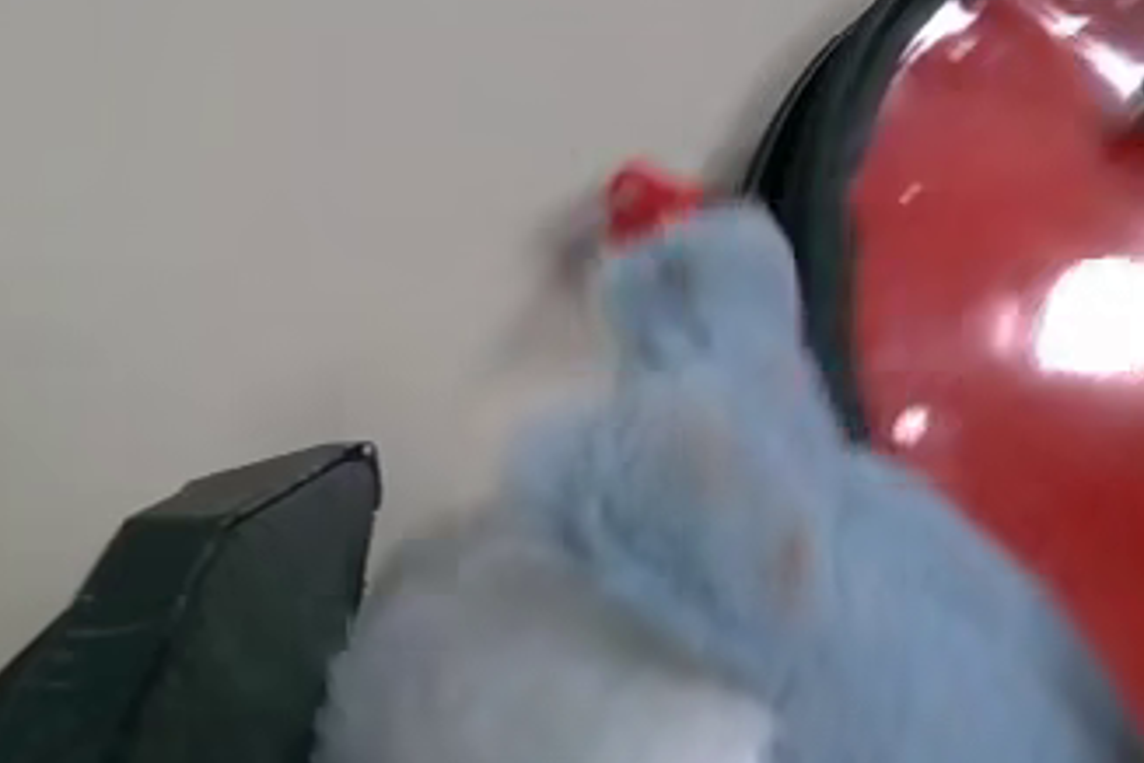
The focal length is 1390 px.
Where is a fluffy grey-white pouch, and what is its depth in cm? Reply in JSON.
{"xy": [718, 701], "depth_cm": 7.5}
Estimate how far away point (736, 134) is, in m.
0.177
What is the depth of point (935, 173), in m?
0.170
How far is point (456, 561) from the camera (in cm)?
8.4
